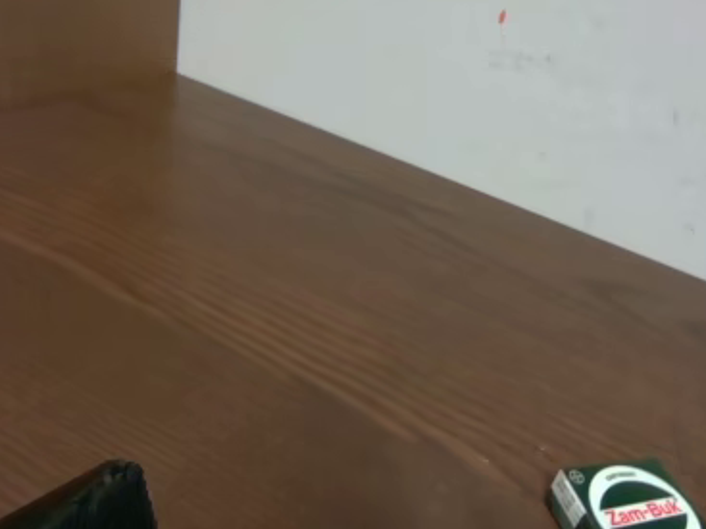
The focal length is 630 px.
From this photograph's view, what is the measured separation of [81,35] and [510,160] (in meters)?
0.43

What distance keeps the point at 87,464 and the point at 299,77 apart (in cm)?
49.0

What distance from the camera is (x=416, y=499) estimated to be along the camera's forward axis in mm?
301

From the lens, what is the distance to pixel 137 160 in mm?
553

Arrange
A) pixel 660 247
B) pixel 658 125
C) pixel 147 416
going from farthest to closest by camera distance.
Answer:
1. pixel 660 247
2. pixel 658 125
3. pixel 147 416

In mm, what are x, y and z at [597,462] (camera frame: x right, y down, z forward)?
(139, 113, 339)

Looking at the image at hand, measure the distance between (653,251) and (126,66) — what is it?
57.3cm

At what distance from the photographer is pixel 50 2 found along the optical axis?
0.59 meters

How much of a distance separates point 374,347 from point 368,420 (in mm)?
63

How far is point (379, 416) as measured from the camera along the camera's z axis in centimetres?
34.5

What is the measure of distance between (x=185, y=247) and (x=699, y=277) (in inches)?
18.03

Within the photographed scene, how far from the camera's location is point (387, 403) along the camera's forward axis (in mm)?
355

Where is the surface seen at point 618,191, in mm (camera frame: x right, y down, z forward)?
(251, -69, 565)

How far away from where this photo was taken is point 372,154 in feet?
2.18

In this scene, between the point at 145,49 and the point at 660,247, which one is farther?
the point at 145,49

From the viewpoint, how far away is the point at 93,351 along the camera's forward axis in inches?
13.94

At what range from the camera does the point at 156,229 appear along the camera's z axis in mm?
466

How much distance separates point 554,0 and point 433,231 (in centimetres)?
22.9

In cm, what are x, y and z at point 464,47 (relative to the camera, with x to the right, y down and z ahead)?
(10.7, -20.6, 58.4)

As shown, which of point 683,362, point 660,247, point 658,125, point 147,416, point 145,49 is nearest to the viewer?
point 147,416

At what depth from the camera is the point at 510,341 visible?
0.42 meters

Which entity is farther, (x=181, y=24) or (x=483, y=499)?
(x=181, y=24)

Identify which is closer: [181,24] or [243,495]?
[243,495]
